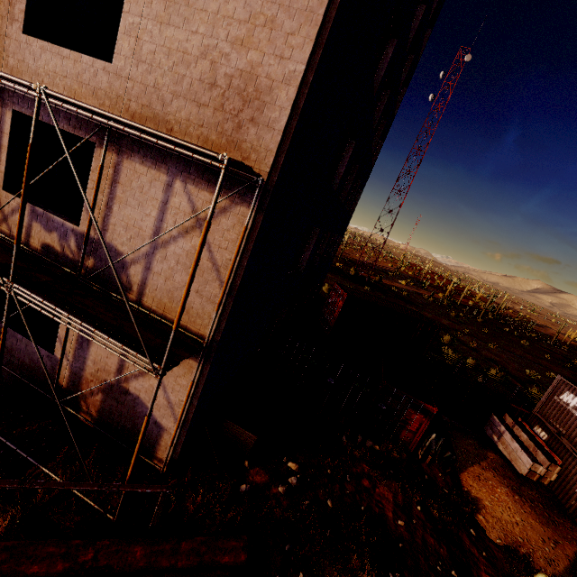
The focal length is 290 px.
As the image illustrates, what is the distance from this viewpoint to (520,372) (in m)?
46.9

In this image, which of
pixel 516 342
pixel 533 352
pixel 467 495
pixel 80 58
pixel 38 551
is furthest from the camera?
pixel 516 342

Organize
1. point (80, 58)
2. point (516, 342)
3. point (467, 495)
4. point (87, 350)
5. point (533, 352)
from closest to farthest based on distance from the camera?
point (80, 58)
point (87, 350)
point (467, 495)
point (533, 352)
point (516, 342)

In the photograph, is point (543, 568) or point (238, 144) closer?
point (238, 144)

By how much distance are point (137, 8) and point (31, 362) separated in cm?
999

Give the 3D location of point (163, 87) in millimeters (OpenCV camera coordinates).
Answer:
(-2791, -4504, 6449)

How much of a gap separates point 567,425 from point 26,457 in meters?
21.8

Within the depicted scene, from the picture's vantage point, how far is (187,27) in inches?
241

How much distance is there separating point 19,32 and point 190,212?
21.4 ft

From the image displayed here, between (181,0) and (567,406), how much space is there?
2251 centimetres

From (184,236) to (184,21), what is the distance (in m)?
4.50

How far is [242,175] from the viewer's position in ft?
20.5

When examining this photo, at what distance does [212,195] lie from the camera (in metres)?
6.51

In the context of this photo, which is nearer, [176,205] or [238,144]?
[238,144]

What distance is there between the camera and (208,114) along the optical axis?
626cm

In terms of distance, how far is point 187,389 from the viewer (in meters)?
7.48

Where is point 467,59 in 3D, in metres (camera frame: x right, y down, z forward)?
(39.82, -50.85, 64.19)

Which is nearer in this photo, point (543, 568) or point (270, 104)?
point (270, 104)

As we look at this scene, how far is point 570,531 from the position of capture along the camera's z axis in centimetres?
1148

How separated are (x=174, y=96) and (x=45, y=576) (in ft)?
31.2

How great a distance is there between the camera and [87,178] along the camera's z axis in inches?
423

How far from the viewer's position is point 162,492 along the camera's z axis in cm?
600

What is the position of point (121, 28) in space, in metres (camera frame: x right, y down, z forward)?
(-3.78, -5.88, 6.52)
